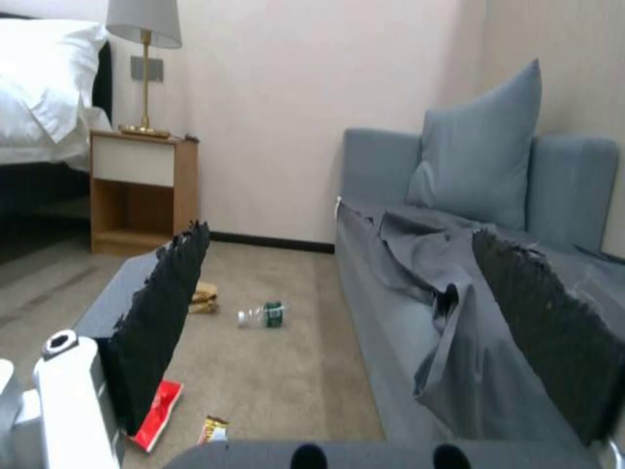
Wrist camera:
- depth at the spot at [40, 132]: 1.170 metres.
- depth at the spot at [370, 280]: 0.776 metres.
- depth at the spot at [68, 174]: 1.415 metres.
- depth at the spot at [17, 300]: 1.042 metres.
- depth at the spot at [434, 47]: 1.806 metres.
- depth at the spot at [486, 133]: 1.275 metres.
